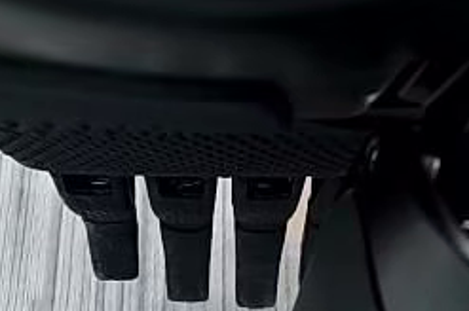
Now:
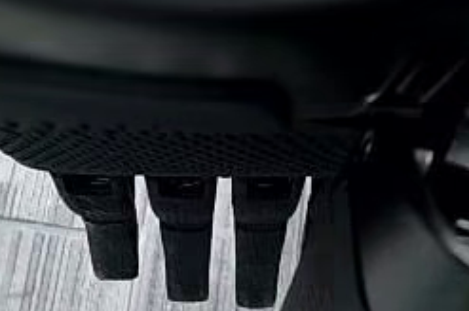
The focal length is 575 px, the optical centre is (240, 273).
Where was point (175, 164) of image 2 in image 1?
on the gripper
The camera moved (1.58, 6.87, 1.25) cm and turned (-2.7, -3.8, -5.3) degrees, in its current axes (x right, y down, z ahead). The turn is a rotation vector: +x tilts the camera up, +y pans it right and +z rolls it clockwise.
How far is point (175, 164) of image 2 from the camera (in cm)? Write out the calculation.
Same point in image 1: it moves with the camera, so can't triangulate
Depth by eye ≈ 8.9 cm
